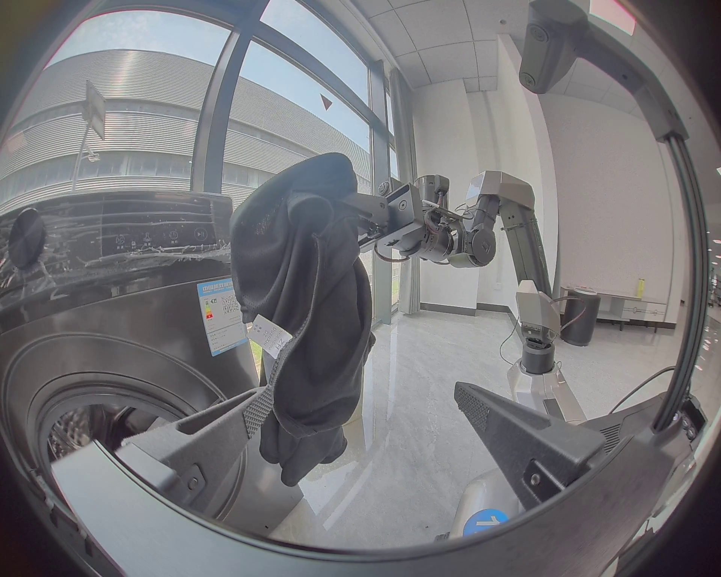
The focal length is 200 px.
Operator: does the surface at x=209, y=263 sit closer to the lens than the surface at x=320, y=132 does
1. Yes 2. No
Robot: 1. Yes
Operator: does the surface at x=439, y=204 sit closer to the lens than the surface at x=508, y=283 does
1. Yes 2. No
Robot: 1. Yes
Operator: does the surface at x=354, y=141 sit closer to the lens than the surface at x=386, y=377 does
1. No 2. Yes
Robot: 1. No
Operator: Distance from camera to the surface at x=266, y=132: does it exceed 50 in?
1. Yes 2. No
Robot: 2. No
